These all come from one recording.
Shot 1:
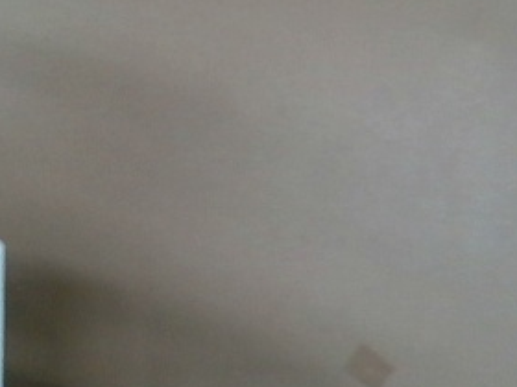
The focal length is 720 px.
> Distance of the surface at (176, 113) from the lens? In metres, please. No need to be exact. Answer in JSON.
{"answer_m": 0.55}
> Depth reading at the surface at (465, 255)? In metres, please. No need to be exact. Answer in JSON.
{"answer_m": 0.52}
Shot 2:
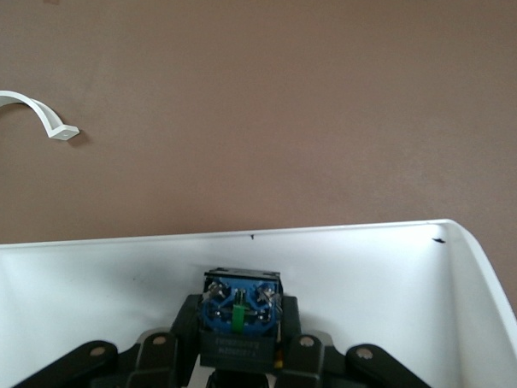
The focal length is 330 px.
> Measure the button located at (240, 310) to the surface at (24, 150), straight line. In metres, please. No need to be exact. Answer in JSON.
{"answer_m": 0.43}
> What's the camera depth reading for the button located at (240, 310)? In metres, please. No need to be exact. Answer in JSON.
{"answer_m": 0.15}
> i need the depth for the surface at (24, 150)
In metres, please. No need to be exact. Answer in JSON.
{"answer_m": 0.44}
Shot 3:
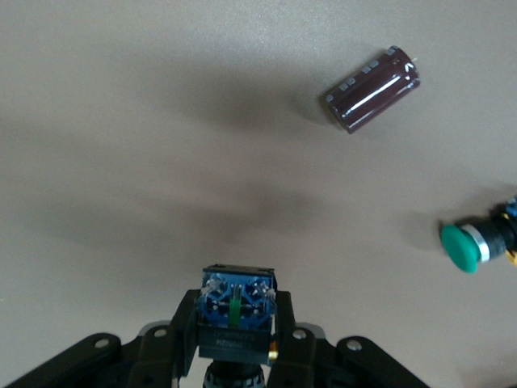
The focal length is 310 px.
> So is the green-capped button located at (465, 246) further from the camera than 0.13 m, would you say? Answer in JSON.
{"answer": true}
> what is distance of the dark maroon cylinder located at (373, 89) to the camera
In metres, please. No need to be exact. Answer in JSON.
{"answer_m": 0.19}
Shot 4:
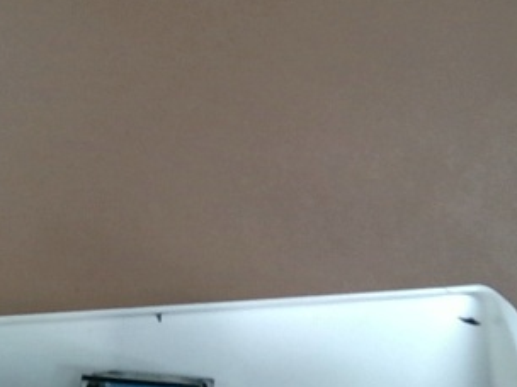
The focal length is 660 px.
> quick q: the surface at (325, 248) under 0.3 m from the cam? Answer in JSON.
{"answer": false}
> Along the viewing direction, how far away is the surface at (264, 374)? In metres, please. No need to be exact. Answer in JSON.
{"answer_m": 0.20}
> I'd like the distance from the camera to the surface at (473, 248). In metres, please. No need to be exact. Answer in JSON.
{"answer_m": 0.40}
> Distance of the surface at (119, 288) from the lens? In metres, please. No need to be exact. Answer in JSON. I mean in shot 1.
{"answer_m": 0.56}
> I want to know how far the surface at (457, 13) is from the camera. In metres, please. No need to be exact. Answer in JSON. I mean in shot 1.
{"answer_m": 0.53}
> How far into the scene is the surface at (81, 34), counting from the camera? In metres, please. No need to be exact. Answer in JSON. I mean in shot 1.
{"answer_m": 0.57}
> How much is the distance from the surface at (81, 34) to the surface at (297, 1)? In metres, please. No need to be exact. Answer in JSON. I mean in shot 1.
{"answer_m": 0.18}
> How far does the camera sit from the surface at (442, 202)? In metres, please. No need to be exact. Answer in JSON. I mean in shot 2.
{"answer_m": 0.35}
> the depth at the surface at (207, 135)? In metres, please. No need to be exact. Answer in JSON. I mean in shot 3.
{"answer_m": 0.23}
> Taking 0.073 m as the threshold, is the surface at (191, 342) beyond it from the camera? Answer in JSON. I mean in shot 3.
{"answer": true}
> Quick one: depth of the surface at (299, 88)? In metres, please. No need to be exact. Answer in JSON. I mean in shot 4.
{"answer_m": 0.42}
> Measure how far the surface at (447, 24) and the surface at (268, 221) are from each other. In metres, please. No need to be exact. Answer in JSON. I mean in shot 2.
{"answer_m": 0.30}
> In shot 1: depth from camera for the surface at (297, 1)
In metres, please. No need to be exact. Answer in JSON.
{"answer_m": 0.55}
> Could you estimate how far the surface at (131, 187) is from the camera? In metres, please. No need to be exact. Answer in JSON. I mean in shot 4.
{"answer_m": 0.42}
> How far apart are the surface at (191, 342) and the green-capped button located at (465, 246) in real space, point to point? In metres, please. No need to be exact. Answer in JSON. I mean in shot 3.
{"answer_m": 0.21}
